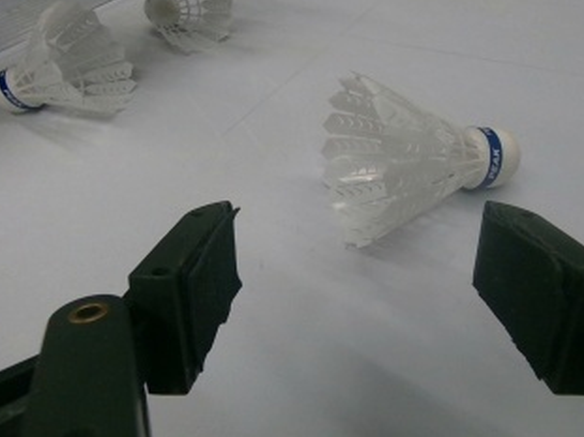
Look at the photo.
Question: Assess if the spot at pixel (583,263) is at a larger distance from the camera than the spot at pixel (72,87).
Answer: No.

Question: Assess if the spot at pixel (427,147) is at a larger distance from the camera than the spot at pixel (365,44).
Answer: No.

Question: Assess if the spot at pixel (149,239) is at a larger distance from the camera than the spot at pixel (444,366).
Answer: Yes.

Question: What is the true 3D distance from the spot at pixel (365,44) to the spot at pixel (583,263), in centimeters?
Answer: It comes to 25.2 centimeters.

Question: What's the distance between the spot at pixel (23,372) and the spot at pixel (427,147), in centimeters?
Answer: Roughly 12.6 centimeters.

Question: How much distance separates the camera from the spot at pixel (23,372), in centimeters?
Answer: Roughly 6.5 centimeters from the viewpoint.

